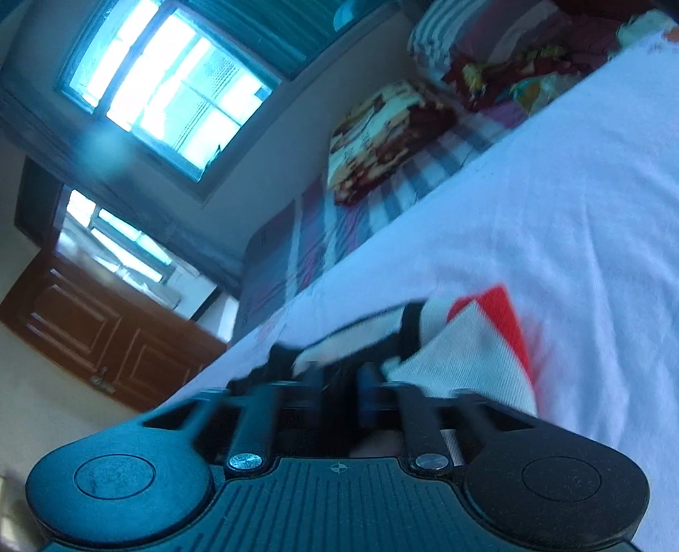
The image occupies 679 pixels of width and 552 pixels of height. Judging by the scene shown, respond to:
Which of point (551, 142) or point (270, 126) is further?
point (270, 126)

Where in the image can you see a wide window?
[166, 88]

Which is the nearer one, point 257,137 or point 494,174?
point 494,174

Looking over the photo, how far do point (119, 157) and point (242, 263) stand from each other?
1.051m

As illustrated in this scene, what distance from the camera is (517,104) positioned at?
25.77 inches

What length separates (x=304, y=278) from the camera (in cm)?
106.1

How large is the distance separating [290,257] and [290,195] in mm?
584

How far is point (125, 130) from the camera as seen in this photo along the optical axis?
137.2 centimetres

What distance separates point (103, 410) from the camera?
166.8 cm

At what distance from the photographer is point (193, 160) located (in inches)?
65.41

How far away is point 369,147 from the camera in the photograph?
3.078 ft

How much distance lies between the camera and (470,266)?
19.8 cm

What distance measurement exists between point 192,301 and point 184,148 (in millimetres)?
2430

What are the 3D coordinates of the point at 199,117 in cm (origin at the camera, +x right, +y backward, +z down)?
(-80.9, -150.9, -102.1)

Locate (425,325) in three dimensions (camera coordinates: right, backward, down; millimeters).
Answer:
(55, -192, 20)

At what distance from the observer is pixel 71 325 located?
167.2 cm

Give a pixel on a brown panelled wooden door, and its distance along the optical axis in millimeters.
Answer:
[98,331], 1821 millimeters

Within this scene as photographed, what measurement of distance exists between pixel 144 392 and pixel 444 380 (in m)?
2.411

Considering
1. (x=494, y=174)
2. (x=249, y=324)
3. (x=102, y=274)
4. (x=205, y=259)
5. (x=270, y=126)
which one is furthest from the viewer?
(x=102, y=274)
